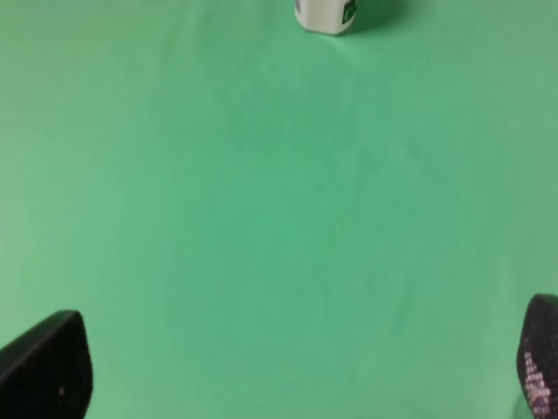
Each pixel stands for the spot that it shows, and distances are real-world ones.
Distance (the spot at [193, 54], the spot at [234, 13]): 59 mm.
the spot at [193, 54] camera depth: 493 mm.
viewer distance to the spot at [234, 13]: 510 mm.
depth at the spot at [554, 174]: 447 mm.
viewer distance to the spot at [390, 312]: 404 mm.
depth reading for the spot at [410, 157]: 454 mm.
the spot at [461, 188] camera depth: 442 mm.
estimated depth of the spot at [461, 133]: 462 mm.
